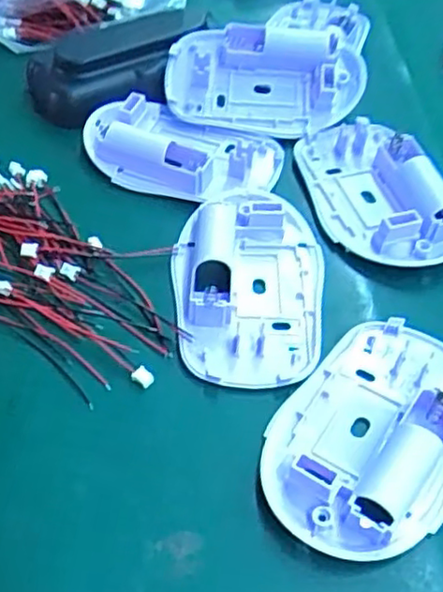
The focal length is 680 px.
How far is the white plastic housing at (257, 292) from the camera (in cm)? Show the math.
Edge pixels: (247, 193), (247, 389)
Actual size ~ 8.0 cm
Apparent size = 389 - 193 = 196 px
Depth = focal length * actual size / apparent size = 680 * 8.0 / 196 = 27.8 cm
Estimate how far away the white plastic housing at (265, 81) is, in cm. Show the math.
Edge pixels: (164, 73), (365, 88)
Actual size ~ 10.0 cm
Apparent size = sqrt((365 - 164)**2 + (88 - 73)**2) = 202 px
Depth = focal length * actual size / apparent size = 680 * 10.0 / 202 = 33.7 cm
